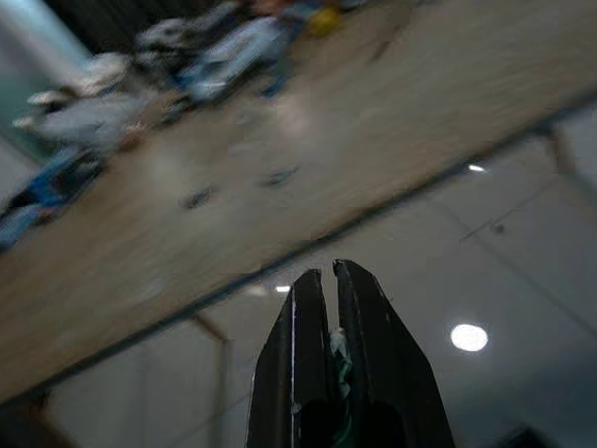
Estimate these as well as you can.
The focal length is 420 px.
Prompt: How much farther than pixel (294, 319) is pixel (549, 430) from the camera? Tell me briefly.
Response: Looks like 29.2 in.

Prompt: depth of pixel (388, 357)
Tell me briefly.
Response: It's 3.0 in away.

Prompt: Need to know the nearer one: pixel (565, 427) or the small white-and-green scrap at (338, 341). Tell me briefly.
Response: The small white-and-green scrap at (338, 341) is nearer the lens.

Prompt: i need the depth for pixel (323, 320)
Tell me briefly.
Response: Maybe 3.4 in.

